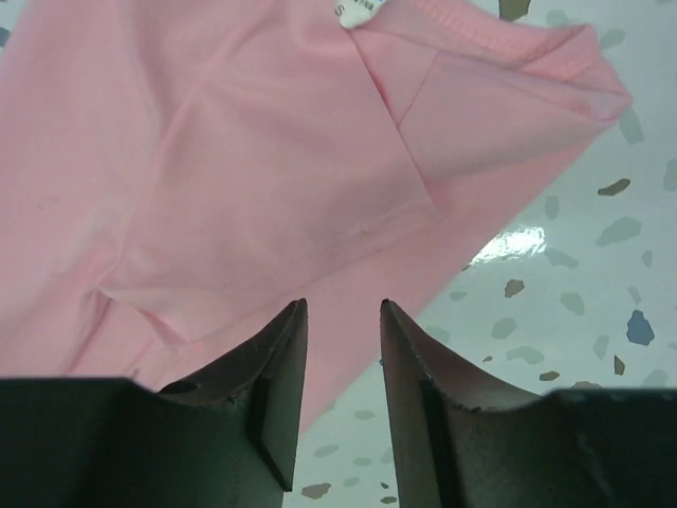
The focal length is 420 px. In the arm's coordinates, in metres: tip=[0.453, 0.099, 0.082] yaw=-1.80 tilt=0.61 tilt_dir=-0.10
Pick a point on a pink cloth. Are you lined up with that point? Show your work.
Pink cloth: pixel (215, 161)
Where the gripper would land if lowered vertically: (356, 261)
Offset right in the picture ≈ -0.069 m
Offset up in the picture ≈ 0.050 m
Picture right, in the arm's axes = (cos(yaw), sin(yaw)) = (cos(-1.80), sin(-1.80)) = (-0.227, -0.974)
Picture up, in the arm's axes = (-sin(yaw), cos(yaw)) = (0.974, -0.227)
Move = offset right × picture right + offset up × picture up = -0.069 × (-0.227, -0.974) + 0.050 × (0.974, -0.227) = (0.064, 0.056) m
Target = tip + move = (0.453, 0.099) + (0.064, 0.056) = (0.517, 0.155) m
Length of the move = √(0.064² + 0.056²) = 0.085 m
Lined up (within 0.02 m)? 0.085 ≥ 0.02, so no
